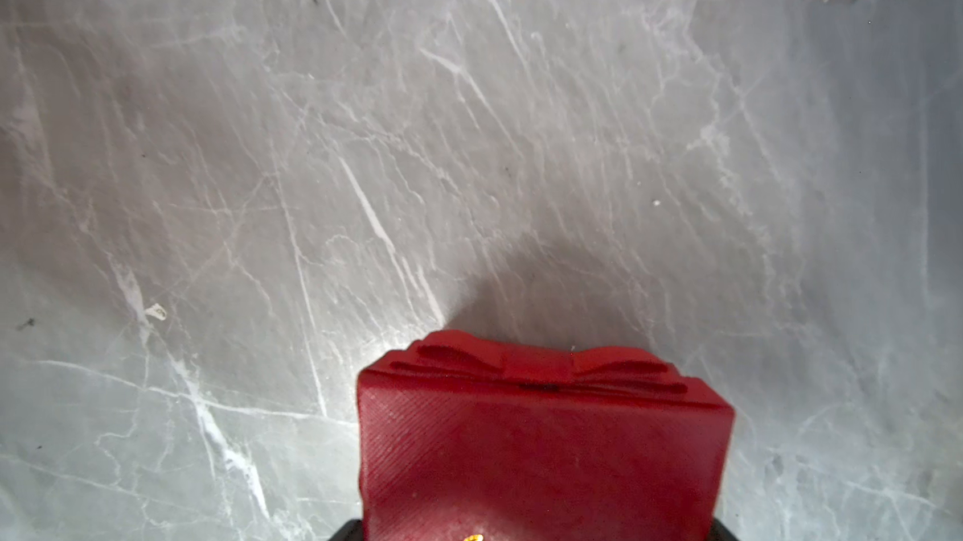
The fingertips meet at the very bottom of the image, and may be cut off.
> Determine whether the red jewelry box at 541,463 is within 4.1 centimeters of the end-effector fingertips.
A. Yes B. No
A. Yes
